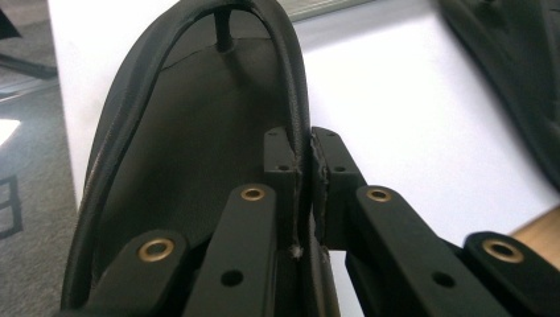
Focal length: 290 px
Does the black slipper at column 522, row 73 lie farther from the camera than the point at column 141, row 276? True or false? True.
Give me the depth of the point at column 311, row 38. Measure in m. Depth: 0.266 metres.
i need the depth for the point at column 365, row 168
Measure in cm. Around 20.1 centimetres.
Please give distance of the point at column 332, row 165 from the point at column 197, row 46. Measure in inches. I'd say 5.5 inches.
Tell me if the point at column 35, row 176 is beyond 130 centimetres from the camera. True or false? False.
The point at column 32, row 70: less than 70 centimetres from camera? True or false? False.
